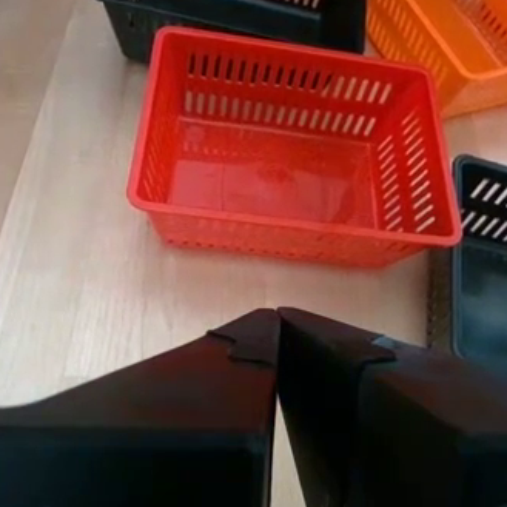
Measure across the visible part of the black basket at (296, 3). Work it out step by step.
Actual size ≈ 15.7 cm
Edges: (108, 13), (364, 13)
Apparent size = 364 − 108 = 256 px
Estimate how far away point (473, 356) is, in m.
0.265
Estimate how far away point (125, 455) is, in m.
0.038
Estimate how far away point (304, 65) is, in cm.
27.3
